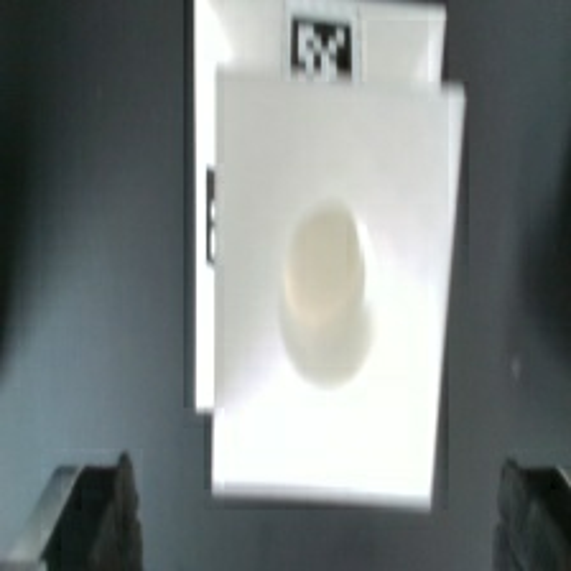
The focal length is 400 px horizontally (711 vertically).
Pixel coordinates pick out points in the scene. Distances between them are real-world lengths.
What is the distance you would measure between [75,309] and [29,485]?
4.9 cm

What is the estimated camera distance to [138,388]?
0.164 metres

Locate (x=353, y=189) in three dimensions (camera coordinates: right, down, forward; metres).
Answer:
(0.014, -0.011, 0.089)

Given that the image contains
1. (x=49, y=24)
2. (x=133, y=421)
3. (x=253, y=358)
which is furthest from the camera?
(x=133, y=421)

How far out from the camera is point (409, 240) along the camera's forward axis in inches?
3.60

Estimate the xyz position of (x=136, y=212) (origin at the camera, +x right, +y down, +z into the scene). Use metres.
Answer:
(-0.058, -0.015, 0.153)

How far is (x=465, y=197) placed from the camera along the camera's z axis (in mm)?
157

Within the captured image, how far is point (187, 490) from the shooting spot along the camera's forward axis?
17.1 centimetres

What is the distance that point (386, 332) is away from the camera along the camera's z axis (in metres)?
0.095

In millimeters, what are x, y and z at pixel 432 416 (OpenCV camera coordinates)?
(34, 18, 97)

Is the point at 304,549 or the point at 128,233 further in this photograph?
the point at 304,549

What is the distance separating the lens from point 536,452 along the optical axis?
17.4 cm

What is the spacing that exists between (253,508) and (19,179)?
0.117 metres

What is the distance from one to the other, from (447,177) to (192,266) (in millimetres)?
100

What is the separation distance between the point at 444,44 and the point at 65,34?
137mm

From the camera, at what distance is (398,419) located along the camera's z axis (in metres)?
0.098

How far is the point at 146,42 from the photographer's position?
0.145 m

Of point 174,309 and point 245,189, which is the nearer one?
point 245,189

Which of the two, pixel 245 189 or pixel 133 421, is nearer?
pixel 245 189

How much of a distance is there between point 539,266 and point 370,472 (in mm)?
106

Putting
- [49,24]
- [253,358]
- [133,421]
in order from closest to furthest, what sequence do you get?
1. [253,358]
2. [49,24]
3. [133,421]

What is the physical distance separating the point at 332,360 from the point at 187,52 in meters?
0.088

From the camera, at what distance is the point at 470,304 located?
0.163 metres
